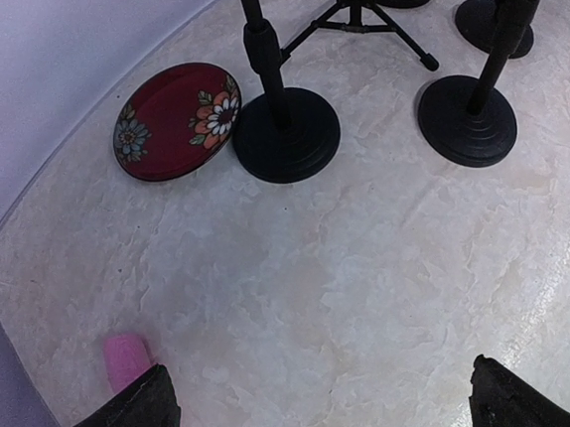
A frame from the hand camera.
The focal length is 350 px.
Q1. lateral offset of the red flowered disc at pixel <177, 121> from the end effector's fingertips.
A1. 16.1 cm left to line up with the red flowered disc at pixel <177, 121>.

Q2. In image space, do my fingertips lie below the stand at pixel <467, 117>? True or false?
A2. True.

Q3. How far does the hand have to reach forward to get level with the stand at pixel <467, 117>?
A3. Something like 27.6 cm.

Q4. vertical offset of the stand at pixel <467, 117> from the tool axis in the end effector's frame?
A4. In the tool frame, the vertical correction needed to align with the stand at pixel <467, 117> is 2.9 cm up.

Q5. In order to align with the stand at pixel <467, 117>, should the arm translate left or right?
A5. Easy: right.

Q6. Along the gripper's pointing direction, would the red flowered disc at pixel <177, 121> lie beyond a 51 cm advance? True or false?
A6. false

